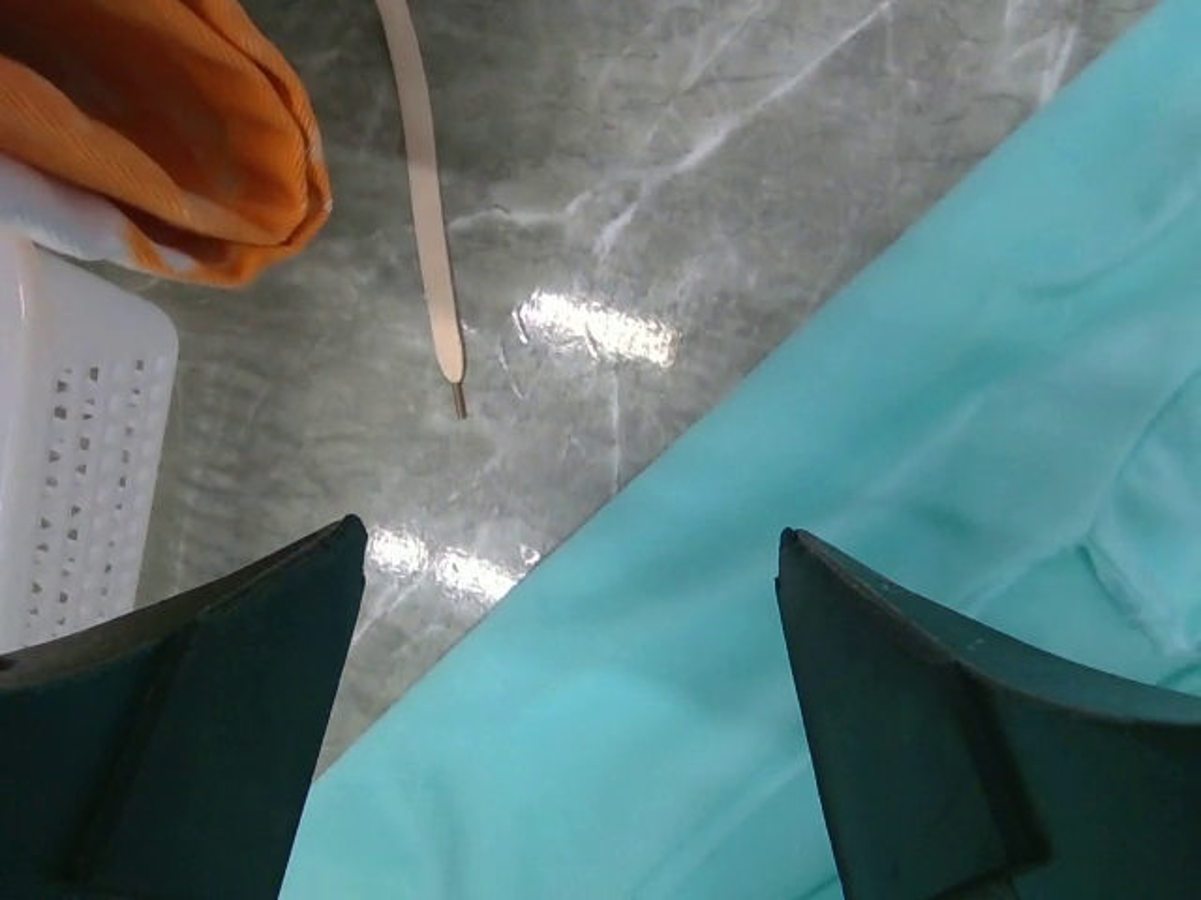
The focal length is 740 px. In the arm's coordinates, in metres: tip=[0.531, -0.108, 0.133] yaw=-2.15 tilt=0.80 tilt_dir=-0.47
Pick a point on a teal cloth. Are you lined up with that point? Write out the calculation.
Teal cloth: at (978, 422)
Going straight down, the gripper lands at: (620, 477)
Gap right in the image ~ 0.119 m
Gap up in the image ~ 0.022 m
Image right, in the arm's axes = (cos(yaw), sin(yaw)) = (cos(-2.15), sin(-2.15)) = (-0.547, -0.837)
Image up, in the arm's axes = (-sin(yaw), cos(yaw)) = (0.837, -0.547)
Move = gap right * image right + gap up * image up = 0.119 * (-0.547, -0.837) + 0.022 * (0.837, -0.547) = (-0.047, -0.112) m
Goal = tip + move = (0.531, -0.108) + (-0.047, -0.112) = (0.484, -0.220) m
Distance to move = sqrt((-0.047)**2 + (-0.112)**2) = 0.121 m
Lined up (within 0.02 m)? 0.121 >= 0.02, so no
